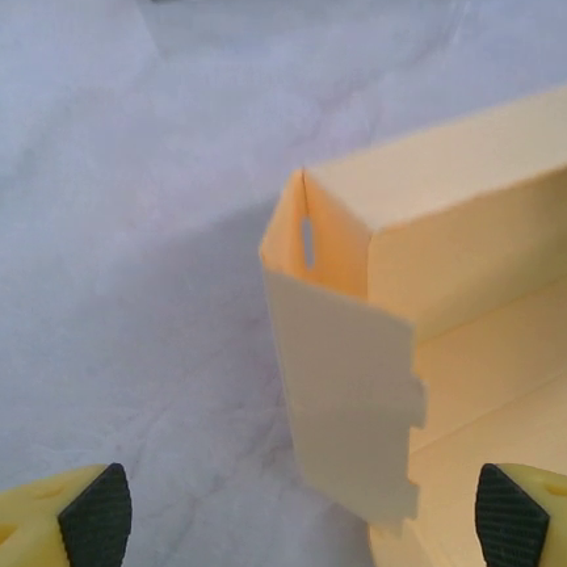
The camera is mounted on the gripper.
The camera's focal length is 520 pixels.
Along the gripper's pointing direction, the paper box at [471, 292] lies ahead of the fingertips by 13.2 centimetres.
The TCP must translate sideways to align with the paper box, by 7.5 centimetres to the right.
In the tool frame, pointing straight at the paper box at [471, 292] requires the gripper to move down.
